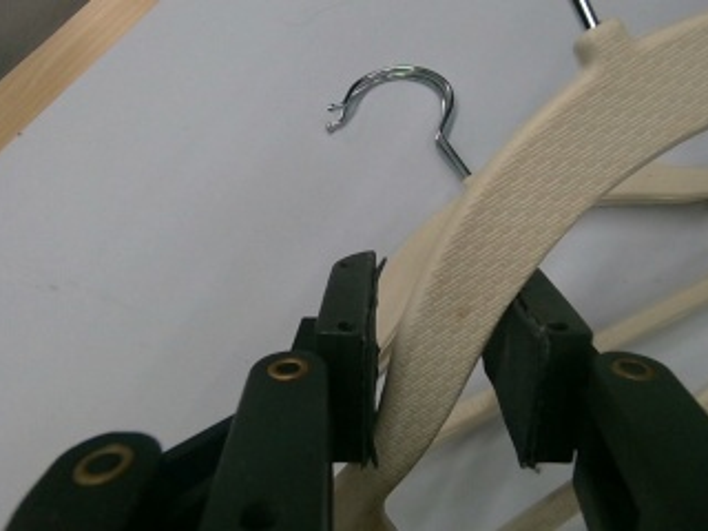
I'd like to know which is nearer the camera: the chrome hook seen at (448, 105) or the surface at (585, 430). The surface at (585, 430), it seems.
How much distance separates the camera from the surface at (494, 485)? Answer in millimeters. 136 mm or so.
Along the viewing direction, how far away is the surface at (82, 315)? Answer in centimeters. 20.1 cm from the camera.
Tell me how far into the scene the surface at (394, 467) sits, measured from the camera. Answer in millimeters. 83 mm from the camera.
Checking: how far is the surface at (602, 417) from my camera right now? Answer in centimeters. Depth: 6.4 cm.
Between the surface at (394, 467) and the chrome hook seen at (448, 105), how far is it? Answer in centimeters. 15.9 cm
